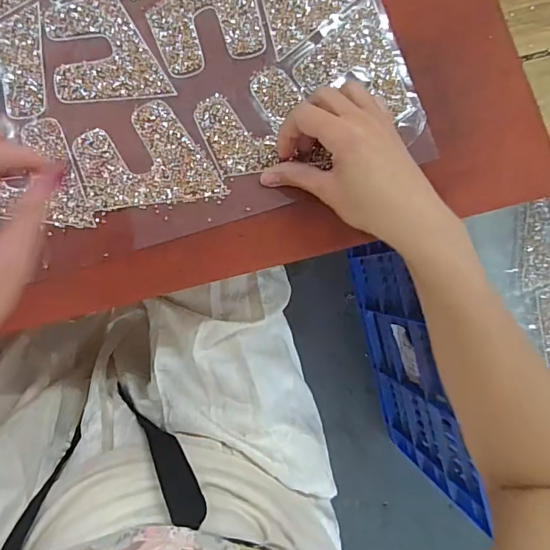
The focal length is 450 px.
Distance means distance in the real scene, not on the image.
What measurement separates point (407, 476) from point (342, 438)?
0.152m

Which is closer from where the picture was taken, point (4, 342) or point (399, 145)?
point (399, 145)

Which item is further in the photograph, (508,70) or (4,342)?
(4,342)

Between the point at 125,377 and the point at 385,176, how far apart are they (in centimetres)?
37.7

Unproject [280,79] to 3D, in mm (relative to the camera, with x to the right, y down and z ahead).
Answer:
(4, -169, 368)

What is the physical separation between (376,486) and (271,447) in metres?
0.749

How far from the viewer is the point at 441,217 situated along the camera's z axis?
315 mm

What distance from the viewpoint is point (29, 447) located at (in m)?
0.457

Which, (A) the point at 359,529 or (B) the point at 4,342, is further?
(A) the point at 359,529

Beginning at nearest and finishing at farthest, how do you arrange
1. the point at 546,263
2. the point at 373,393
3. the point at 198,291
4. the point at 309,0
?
1. the point at 309,0
2. the point at 198,291
3. the point at 546,263
4. the point at 373,393

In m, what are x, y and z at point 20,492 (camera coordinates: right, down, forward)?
(-0.247, 0.206, 0.443)

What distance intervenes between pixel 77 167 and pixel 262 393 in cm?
27.8

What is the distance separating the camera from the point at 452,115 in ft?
1.264

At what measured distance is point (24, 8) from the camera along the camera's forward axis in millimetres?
340

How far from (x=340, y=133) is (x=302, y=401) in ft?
1.043

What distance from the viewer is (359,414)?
3.635 ft

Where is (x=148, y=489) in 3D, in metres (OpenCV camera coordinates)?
(-0.105, 0.172, 0.385)

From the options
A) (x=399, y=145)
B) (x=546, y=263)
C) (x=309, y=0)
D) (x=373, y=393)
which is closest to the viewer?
(x=399, y=145)

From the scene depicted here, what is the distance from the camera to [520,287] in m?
0.547

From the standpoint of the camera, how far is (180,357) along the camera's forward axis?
0.472 meters

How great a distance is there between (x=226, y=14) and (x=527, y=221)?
41.2 centimetres

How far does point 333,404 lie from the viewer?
112.3 cm

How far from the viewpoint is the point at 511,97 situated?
15.19 inches
